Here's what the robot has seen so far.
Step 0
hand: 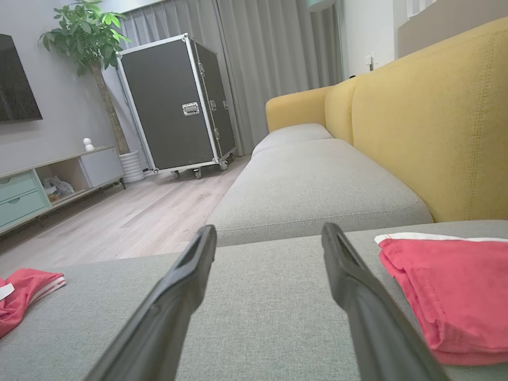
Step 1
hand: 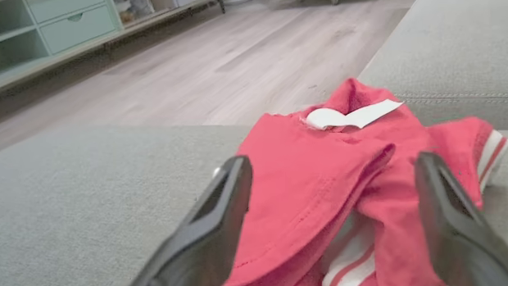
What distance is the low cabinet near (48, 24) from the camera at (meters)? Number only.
2.04

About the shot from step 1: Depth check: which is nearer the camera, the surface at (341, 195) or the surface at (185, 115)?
surface at (341, 195)

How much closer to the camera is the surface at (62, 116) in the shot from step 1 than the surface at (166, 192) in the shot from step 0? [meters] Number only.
0.62

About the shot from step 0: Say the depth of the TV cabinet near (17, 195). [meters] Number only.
1.87

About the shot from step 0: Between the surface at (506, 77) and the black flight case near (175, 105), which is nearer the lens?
surface at (506, 77)

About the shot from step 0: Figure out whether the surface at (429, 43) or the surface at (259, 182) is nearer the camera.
surface at (259, 182)

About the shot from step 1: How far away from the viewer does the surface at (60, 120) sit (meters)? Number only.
1.77

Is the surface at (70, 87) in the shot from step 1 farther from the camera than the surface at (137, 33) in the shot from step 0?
no

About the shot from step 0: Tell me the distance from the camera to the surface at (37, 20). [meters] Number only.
2.61

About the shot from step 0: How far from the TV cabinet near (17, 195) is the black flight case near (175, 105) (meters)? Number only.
1.44

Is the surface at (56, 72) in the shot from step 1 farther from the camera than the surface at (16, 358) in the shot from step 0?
yes

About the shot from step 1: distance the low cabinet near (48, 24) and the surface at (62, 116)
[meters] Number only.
0.50

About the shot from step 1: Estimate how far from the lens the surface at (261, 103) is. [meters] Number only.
1.43

